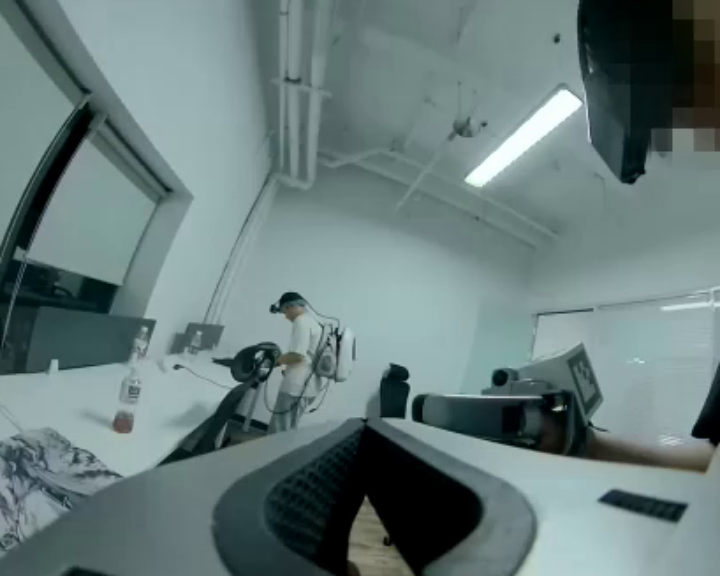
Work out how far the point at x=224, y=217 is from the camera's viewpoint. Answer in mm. Approximately 2011mm.
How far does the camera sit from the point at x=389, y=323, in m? Maybe 2.997m.
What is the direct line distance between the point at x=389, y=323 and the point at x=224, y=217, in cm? Approximately 200.6cm.
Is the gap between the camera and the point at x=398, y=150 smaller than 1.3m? no
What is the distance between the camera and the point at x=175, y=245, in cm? The camera is 141.2cm from the point at x=175, y=245.
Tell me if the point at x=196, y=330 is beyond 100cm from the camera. yes
